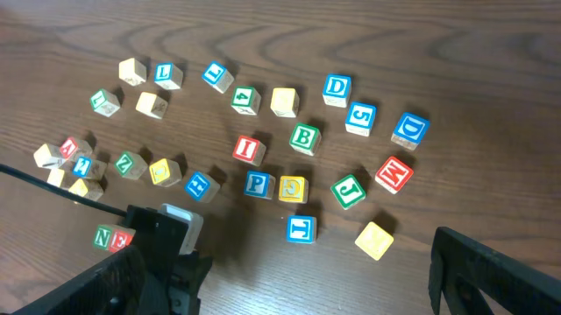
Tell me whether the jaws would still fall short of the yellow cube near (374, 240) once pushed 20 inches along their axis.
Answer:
No
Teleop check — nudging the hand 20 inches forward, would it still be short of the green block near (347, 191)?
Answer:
No
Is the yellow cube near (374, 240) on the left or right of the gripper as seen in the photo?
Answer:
Right
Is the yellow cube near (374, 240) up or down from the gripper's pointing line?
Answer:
Down
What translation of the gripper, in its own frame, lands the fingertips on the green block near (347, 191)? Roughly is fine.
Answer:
3 inches right, 4 inches down, 8 inches forward
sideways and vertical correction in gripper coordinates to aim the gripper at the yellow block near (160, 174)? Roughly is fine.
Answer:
7 inches left, 5 inches down
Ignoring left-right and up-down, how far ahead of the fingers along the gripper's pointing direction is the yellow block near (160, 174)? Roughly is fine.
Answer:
About 11 inches
